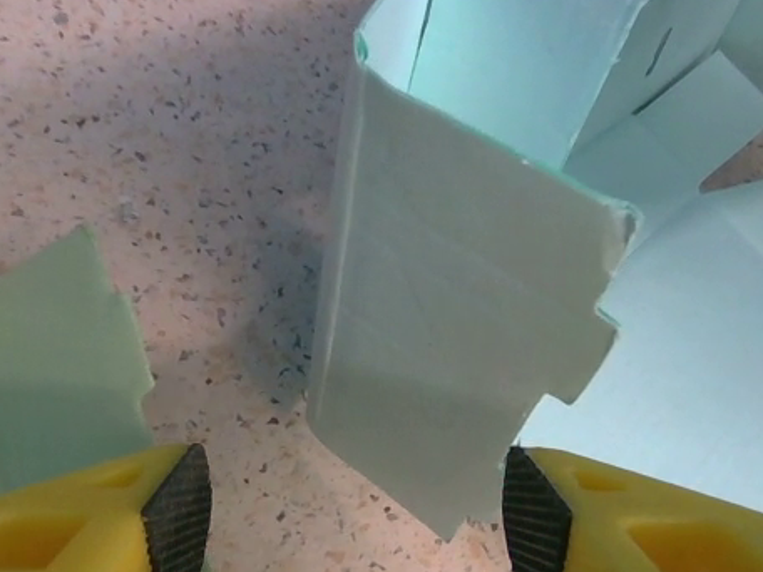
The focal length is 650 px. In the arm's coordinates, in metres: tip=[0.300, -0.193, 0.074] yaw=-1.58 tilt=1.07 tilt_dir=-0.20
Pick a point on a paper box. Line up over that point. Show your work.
Paper box: pixel (584, 42)
Going straight down, the gripper lands at: (265, 539)
Offset right in the image ≈ 0.024 m
Offset up in the image ≈ 0.060 m
Image right, in the arm's axes = (cos(yaw), sin(yaw)) = (cos(-1.58), sin(-1.58)) = (-0.009, -1.000)
Image up, in the arm's axes = (-sin(yaw), cos(yaw)) = (1.000, -0.009)
Move = offset right × image right + offset up × image up = 0.024 × (-0.009, -1.000) + 0.060 × (1.000, -0.009) = (0.060, -0.025) m
Goal = tip + move = (0.300, -0.193) + (0.060, -0.025) = (0.360, -0.218) m
Distance to move = √(0.060² + (-0.025)²) = 0.065 m
Lined up before moving (within 0.02 m)? 0.065 ≥ 0.02, so no
